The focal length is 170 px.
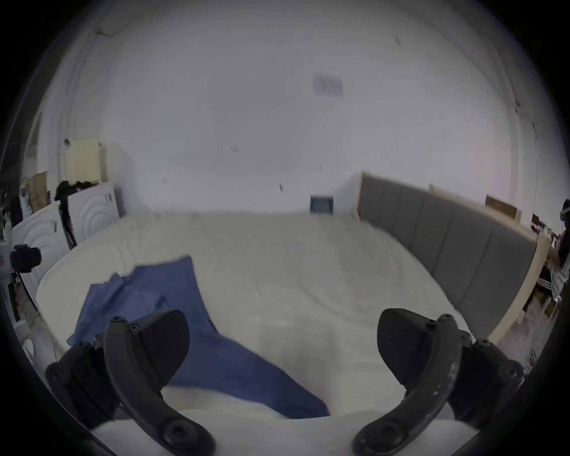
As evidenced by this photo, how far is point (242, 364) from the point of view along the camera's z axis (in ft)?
0.864

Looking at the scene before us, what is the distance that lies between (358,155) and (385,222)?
0.609 m

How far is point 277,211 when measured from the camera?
126.1 cm

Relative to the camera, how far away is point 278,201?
1.233m

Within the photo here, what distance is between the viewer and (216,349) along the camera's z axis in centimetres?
28.9

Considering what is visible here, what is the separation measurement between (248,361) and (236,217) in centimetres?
90.9

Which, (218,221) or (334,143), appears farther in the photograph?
(334,143)

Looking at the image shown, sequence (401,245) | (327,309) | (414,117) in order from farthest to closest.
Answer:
(414,117) → (401,245) → (327,309)

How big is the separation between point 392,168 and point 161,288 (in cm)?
162.1

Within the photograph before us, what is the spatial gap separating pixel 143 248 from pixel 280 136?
1.074m

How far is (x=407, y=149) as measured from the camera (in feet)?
3.545

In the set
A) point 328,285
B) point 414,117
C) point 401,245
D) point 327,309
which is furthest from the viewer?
point 414,117

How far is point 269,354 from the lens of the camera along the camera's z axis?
0.294m

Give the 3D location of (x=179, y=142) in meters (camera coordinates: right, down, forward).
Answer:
(-0.814, -0.663, 1.027)

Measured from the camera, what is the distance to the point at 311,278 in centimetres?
53.3

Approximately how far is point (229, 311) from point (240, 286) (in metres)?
0.100

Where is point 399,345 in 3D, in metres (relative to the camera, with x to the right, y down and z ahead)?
(0.054, 0.056, 0.055)

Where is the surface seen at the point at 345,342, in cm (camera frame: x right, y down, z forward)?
(13.7, 26.1, 31.4)

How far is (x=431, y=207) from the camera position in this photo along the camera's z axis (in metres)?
0.463

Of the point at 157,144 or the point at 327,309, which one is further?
the point at 157,144

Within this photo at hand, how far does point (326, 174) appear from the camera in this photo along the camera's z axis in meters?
1.171

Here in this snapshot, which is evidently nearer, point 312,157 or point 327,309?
point 327,309

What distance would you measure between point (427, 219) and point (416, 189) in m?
0.155
